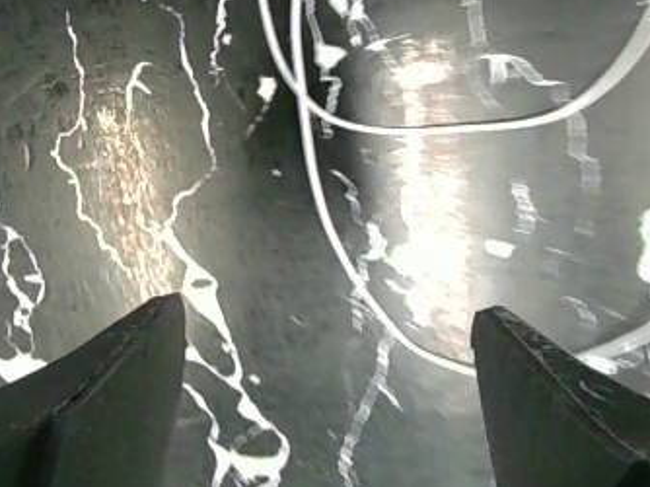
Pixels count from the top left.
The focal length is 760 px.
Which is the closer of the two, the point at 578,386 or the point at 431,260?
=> The point at 578,386.
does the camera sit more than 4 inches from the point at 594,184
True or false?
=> True.
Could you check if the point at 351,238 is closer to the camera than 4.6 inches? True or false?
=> False.
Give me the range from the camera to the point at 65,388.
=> 3.8 inches.
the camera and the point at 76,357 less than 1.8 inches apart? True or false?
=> False.
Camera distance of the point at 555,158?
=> 9.4 inches.
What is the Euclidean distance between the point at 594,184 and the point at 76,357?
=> 7.2 inches.
